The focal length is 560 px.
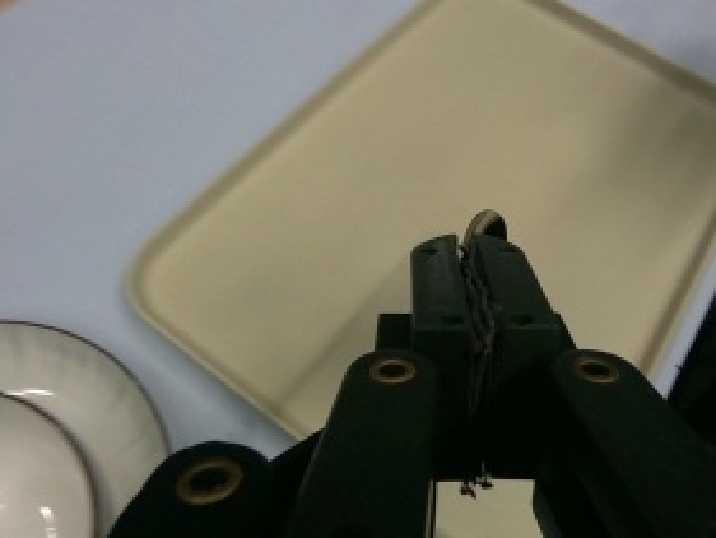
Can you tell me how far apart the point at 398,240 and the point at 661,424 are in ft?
0.90

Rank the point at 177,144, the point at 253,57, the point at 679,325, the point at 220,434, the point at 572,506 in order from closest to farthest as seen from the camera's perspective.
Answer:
1. the point at 572,506
2. the point at 220,434
3. the point at 679,325
4. the point at 177,144
5. the point at 253,57

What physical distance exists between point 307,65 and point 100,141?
14.4 centimetres

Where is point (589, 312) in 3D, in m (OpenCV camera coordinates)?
(0.136, 0.026, 0.314)

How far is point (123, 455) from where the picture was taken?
257 mm

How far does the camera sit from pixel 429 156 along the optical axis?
361 mm

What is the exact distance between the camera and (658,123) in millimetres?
384

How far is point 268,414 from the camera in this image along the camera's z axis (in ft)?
0.90

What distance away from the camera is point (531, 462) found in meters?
0.08

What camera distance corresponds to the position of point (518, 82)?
1.297ft

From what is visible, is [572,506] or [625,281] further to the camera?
[625,281]

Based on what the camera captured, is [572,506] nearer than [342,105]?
Yes

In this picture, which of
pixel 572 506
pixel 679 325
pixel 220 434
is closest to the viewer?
pixel 572 506

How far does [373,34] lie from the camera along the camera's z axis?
1.353 feet

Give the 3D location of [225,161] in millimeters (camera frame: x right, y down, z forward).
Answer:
(-82, -67, 354)

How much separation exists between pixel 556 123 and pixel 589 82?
0.175 ft

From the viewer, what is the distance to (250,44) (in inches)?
15.80

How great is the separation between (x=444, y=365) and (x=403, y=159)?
0.29 meters

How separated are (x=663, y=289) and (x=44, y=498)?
33.2 cm

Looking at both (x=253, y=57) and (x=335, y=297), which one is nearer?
(x=335, y=297)

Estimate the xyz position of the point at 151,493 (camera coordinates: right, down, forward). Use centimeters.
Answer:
(-2.1, 2.2, 5.7)

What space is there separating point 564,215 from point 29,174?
326 mm

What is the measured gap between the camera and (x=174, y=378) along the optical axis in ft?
0.95
